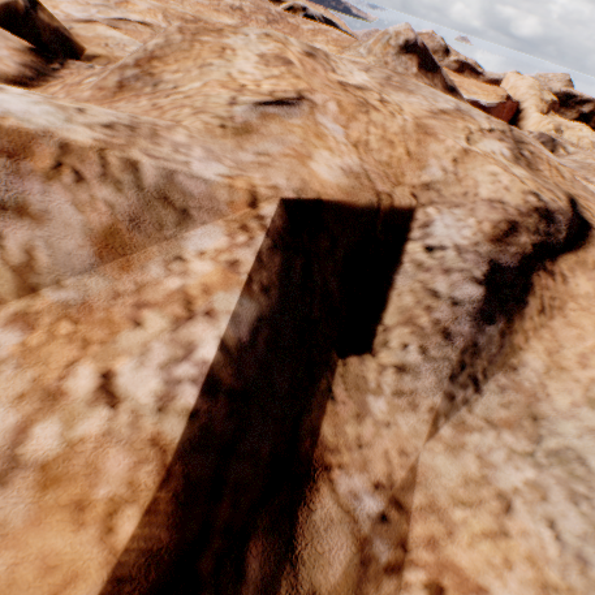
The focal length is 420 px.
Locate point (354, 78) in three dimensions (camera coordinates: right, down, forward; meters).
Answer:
(1.00, -3.89, 7.05)

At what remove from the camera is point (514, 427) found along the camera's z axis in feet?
14.8

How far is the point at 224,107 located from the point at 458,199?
3.31 m

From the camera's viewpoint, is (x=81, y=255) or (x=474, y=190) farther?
(x=474, y=190)

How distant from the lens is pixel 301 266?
407 cm

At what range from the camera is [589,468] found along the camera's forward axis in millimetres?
4236

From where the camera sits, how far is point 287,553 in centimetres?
295

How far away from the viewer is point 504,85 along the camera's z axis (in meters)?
47.6

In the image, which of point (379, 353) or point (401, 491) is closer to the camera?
point (401, 491)

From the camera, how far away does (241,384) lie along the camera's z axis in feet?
9.67

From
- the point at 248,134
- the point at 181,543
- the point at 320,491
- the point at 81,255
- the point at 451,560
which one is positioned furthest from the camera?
the point at 248,134

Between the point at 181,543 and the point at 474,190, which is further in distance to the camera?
the point at 474,190

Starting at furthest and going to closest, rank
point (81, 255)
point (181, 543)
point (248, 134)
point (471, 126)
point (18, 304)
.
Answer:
point (471, 126)
point (248, 134)
point (81, 255)
point (18, 304)
point (181, 543)

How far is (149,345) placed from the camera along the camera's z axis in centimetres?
274

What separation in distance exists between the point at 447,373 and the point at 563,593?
1.85m

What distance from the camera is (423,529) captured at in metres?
3.74

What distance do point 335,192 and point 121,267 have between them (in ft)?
7.92

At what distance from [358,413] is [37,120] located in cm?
387

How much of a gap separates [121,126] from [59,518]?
322 centimetres

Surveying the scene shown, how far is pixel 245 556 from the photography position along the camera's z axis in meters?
2.62

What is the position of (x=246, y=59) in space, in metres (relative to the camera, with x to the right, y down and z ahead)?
(-0.80, -3.75, 6.15)

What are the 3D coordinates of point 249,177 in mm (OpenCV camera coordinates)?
(-480, -1191, 3974)

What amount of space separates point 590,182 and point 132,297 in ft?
42.6
